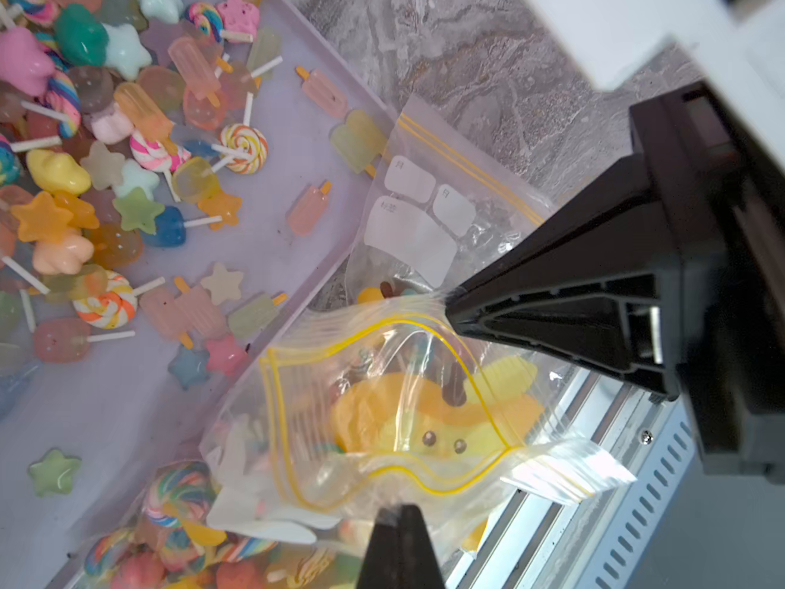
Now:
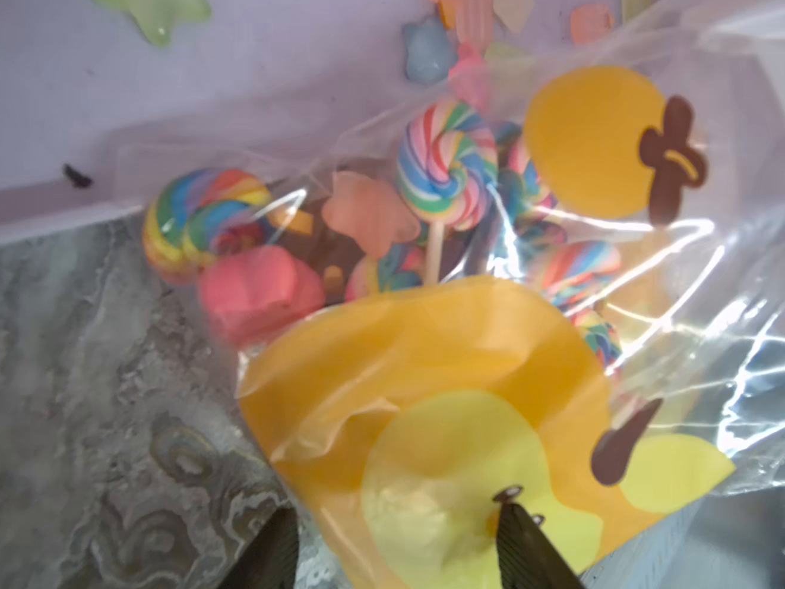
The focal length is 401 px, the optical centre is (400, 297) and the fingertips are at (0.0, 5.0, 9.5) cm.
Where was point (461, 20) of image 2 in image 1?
[199, 330]
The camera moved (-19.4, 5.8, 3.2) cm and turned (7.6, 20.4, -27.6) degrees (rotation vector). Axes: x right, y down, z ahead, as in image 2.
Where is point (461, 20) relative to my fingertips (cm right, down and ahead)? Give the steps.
Same point in image 1: (199, 330)
Lens distortion: small
Corrected for the turn = (199, 330) rotated by (-7.6, -20.4, 27.6) degrees = (-29, 231)
Shift in x = -29 − 461 = -490 px
Pixels from centre = -29 − 400 = -429 px
Depth = (focal length × move right − pixels from centre × move ahead) ÷ shift = (401 × (-19.4) − (-429) × 3.2) ÷ (-490) = (-7779.4 − (-1372.8)) ÷ (-490) = -6406.6 ÷ (-490) = 13.1 cm
Right of the camera ≈ 2.0 cm
Down from the camera ≈ -8.5 cm
Offset = (right, down, depth) − fingertips = (2.0, -8.5, 13.1) − (0.0, 5.0, 9.5) = (2.0, -13.5, 3.6) cm
Would closing now pinch that exact spot? no
